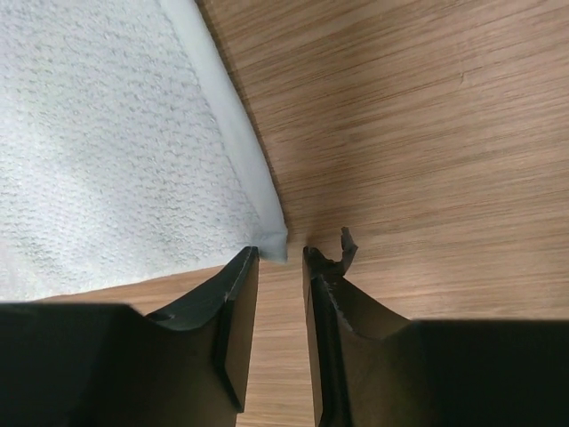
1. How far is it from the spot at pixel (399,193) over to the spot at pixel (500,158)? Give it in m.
Around 0.03 m, point to point.
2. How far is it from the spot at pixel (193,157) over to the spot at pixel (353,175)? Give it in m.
Around 0.06 m, point to point.
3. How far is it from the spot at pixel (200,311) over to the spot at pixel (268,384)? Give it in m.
Around 0.17 m, point to point.
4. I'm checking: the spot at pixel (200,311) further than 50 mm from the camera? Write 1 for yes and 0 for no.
1
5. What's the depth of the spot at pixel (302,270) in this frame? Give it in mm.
Estimated at 155 mm.
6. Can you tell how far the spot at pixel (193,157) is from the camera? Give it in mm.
I'd estimate 137 mm.
